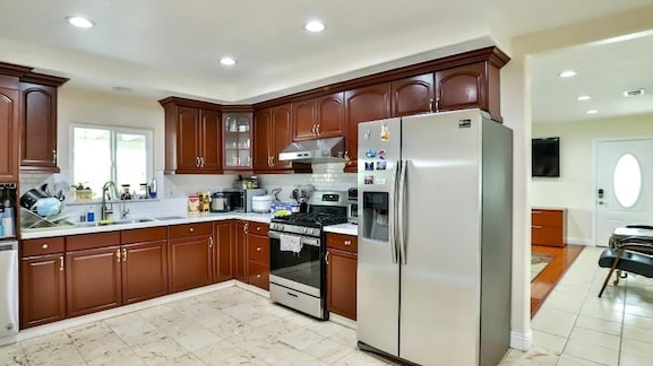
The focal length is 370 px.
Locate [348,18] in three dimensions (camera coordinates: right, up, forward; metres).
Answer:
(0.16, 1.21, 2.77)

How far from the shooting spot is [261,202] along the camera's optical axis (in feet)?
15.6

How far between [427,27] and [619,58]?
2062mm

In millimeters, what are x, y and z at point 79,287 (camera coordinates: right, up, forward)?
(-2306, -978, 3448)

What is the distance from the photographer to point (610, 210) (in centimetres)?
712

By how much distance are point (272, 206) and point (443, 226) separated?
264 centimetres

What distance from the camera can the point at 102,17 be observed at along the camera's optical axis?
2.68m

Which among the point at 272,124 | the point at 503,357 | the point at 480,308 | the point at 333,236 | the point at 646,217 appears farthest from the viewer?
the point at 646,217

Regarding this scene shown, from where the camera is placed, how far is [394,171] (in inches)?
108

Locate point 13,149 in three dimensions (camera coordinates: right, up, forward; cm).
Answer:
(-265, 28, 313)

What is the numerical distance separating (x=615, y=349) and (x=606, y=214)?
16.9 ft

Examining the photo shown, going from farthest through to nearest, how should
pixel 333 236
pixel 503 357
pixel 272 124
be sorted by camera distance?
pixel 272 124
pixel 333 236
pixel 503 357

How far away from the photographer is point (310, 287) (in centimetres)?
363

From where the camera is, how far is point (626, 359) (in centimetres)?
286

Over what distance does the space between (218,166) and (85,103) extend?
1.61 metres

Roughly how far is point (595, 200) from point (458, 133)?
255 inches

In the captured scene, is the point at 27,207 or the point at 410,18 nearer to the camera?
the point at 410,18

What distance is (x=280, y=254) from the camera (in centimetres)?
396

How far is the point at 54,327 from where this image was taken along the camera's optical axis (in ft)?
10.9

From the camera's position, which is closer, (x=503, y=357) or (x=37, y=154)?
(x=503, y=357)

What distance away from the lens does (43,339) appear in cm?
316

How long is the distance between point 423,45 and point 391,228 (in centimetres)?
147

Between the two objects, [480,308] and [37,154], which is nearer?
[480,308]
